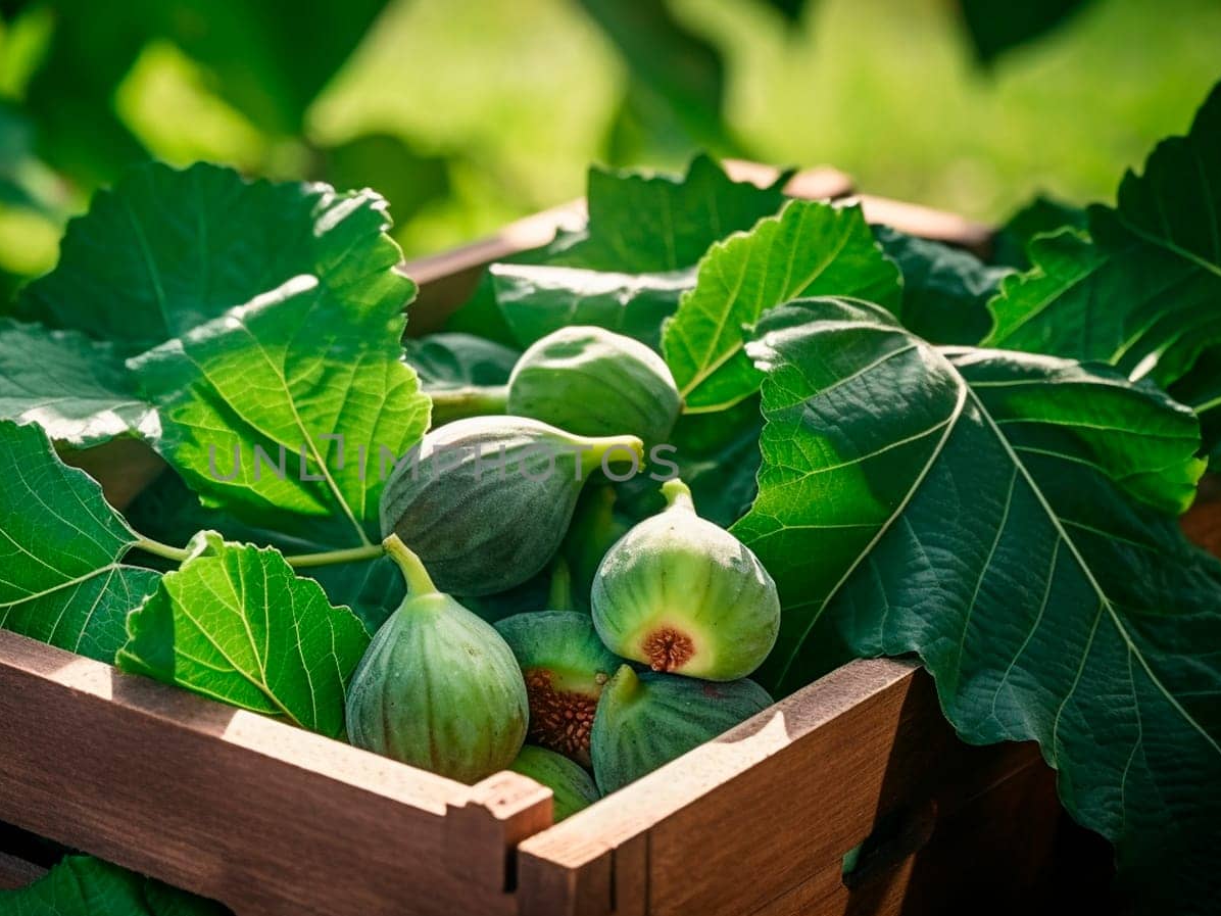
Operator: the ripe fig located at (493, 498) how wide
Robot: About 1.8 in, judging by the image.
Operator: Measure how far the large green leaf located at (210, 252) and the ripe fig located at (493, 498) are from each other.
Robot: Straight line: 6.7 in.
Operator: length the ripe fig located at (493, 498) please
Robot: I'd say 2.8 in.
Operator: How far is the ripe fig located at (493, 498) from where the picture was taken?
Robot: Around 26.8 in.
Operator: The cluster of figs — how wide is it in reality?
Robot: Approximately 4.8 in.
